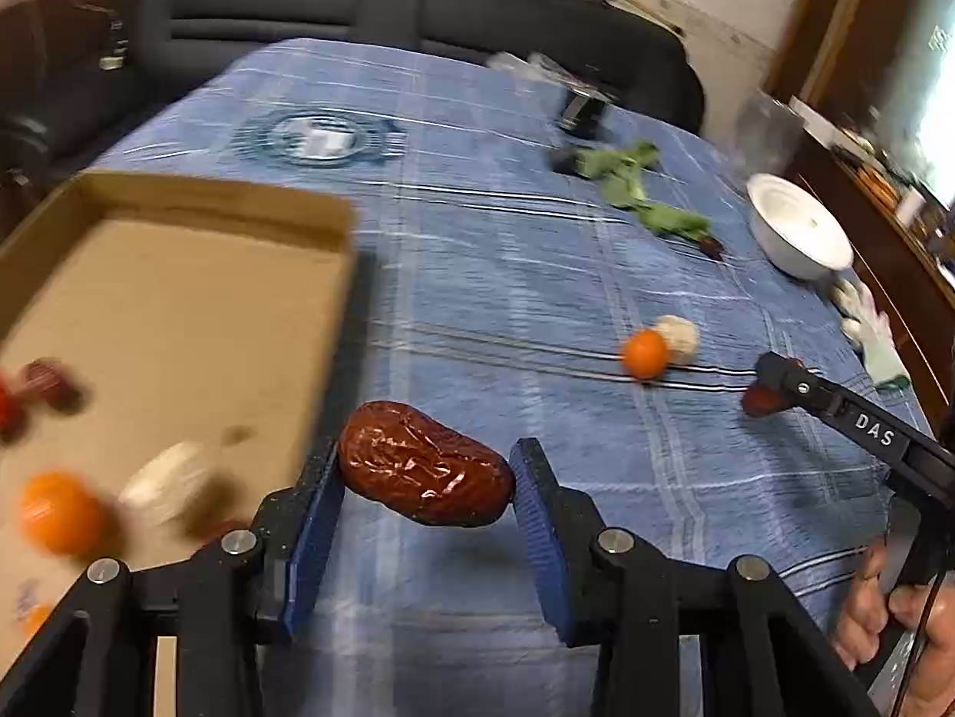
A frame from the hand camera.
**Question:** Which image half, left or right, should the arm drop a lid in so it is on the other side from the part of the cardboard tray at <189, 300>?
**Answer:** right

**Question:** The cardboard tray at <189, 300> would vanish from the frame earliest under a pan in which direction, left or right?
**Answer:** right

